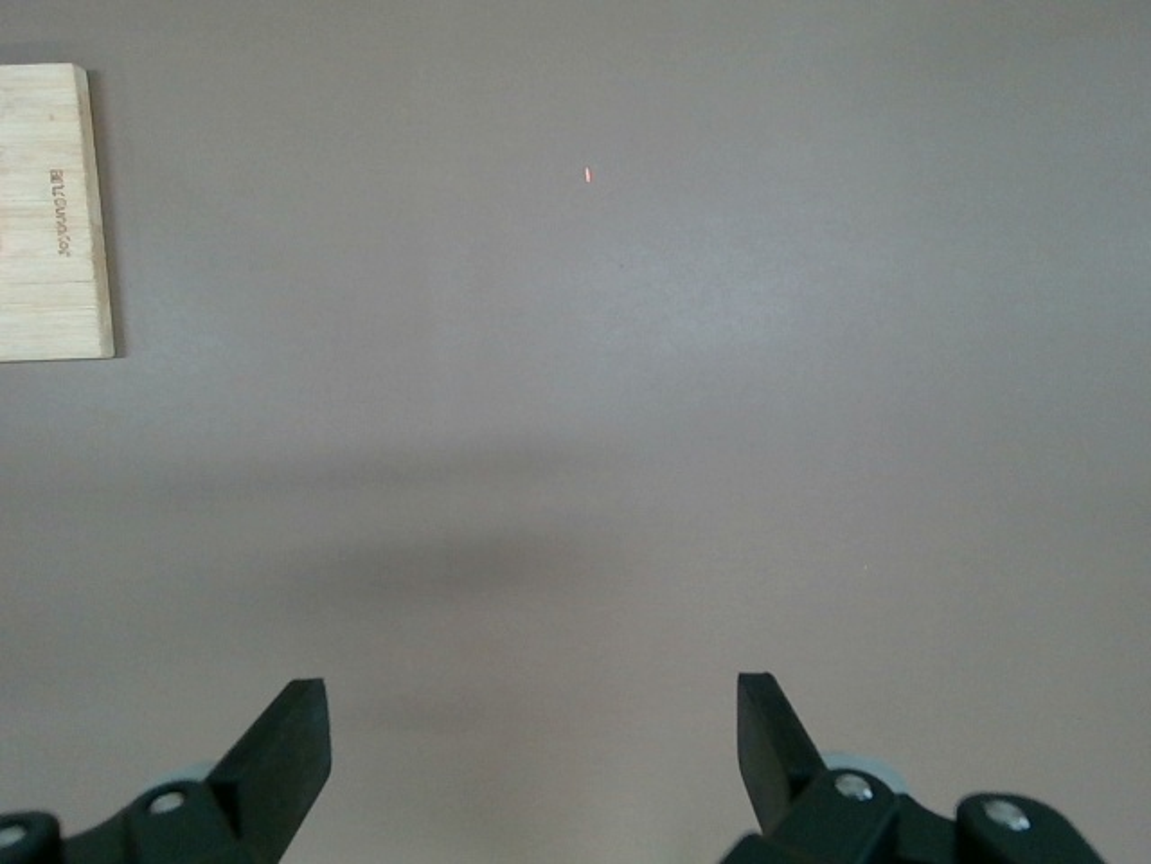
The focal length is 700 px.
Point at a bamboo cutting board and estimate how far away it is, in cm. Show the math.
Location: (54, 270)
Endpoints: (57, 65), (57, 359)
Apparent size = 359 - 65 = 294 px
True size ≈ 23.6 cm
Distance from the camera = focal length * true size / apparent size = 700 * 23.6 / 294 = 56.2 cm
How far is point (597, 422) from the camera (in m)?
0.599
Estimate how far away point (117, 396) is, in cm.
60.3
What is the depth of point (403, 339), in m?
0.594
